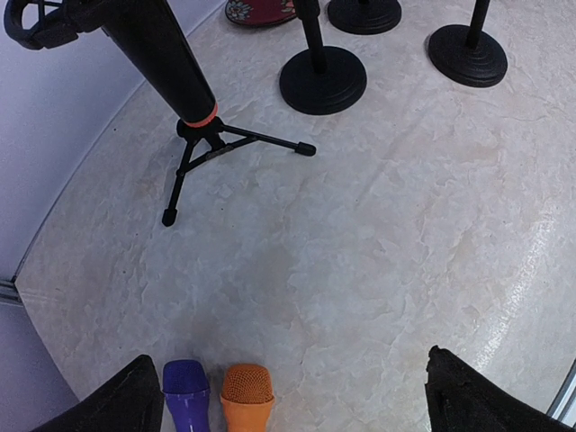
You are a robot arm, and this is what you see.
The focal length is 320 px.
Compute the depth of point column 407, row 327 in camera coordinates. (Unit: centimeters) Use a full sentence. Relative to the camera, point column 407, row 327 sits at a depth of 27.0 centimeters.
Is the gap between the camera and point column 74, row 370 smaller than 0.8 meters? Yes.
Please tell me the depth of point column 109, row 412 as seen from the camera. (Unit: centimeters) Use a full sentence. The distance from the camera to point column 109, row 412 is 6.3 centimeters.
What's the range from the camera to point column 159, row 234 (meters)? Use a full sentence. The distance from the camera to point column 159, row 234 is 0.361 meters.
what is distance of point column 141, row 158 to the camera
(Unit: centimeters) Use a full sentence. The range from the camera to point column 141, row 158 is 40.7 centimeters.
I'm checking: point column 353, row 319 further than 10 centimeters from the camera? Yes.
